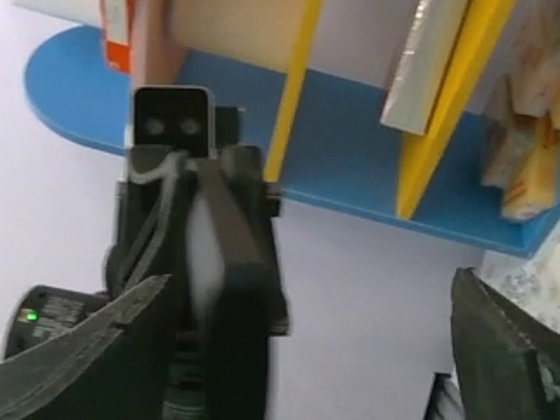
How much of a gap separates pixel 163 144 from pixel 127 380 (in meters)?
0.25

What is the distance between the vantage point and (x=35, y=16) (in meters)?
0.80

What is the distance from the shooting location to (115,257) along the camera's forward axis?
295 millimetres

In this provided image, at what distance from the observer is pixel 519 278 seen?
68.3 cm

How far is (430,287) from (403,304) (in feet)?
0.13

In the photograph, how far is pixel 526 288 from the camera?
2.155 ft

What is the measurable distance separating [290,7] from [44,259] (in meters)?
0.49

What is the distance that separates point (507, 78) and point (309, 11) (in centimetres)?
26.1

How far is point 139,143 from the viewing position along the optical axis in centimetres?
35.0

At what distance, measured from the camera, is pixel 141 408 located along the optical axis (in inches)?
4.84

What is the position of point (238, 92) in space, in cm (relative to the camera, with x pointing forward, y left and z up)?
(72.3, 4.3, 12.4)

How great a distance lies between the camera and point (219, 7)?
1.884 ft

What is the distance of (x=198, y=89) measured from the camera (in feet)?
1.16

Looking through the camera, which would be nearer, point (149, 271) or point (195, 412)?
point (149, 271)

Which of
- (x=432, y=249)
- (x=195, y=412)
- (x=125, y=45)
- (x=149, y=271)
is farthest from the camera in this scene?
(x=432, y=249)

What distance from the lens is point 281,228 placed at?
2.698 ft

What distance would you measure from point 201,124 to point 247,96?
378mm

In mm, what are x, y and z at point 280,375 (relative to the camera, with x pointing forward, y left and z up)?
(863, -1, -209)

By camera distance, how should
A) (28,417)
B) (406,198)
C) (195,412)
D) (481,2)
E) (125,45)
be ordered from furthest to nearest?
(406,198) → (125,45) → (481,2) → (195,412) → (28,417)

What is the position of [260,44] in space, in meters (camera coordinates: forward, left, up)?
(0.590, 0.016, 0.143)

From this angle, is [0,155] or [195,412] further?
[0,155]

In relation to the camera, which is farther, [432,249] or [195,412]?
[432,249]

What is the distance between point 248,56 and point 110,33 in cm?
12.0
